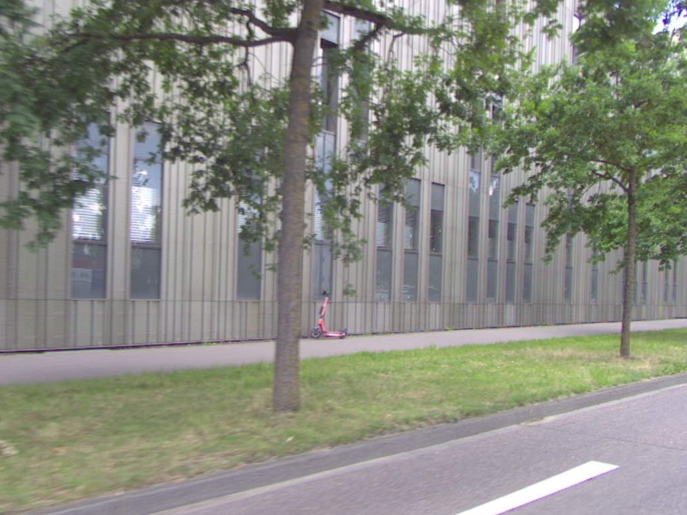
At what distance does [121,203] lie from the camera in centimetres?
1326

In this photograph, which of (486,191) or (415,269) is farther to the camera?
(486,191)

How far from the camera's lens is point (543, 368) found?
1210 cm

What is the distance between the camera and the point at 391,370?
11.4 metres

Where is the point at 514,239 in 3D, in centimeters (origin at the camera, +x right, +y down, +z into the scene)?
(621, -61, 2571)

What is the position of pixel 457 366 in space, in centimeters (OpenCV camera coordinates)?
(199, 187, 1219)

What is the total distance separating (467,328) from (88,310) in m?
13.5

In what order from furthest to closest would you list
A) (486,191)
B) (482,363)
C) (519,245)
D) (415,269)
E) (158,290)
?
(519,245), (486,191), (415,269), (158,290), (482,363)

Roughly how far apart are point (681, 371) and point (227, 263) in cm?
929

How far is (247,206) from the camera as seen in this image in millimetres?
11128

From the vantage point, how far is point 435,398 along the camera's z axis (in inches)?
337

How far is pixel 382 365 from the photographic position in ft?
39.1

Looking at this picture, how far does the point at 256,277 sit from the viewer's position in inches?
625

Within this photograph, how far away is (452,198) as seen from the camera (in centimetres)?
2249

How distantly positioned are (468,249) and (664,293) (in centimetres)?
1856

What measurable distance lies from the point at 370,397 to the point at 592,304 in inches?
956

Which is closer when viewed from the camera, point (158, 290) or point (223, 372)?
point (223, 372)

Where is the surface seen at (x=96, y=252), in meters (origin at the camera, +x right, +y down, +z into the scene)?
(-4.93, -0.11, 12.86)

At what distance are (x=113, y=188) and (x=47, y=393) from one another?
601cm

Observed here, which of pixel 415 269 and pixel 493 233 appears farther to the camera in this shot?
pixel 493 233

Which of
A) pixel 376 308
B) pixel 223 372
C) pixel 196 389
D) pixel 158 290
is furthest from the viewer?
pixel 376 308

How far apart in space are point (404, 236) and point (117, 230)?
9635 millimetres

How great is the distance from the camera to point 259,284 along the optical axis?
52.7 feet
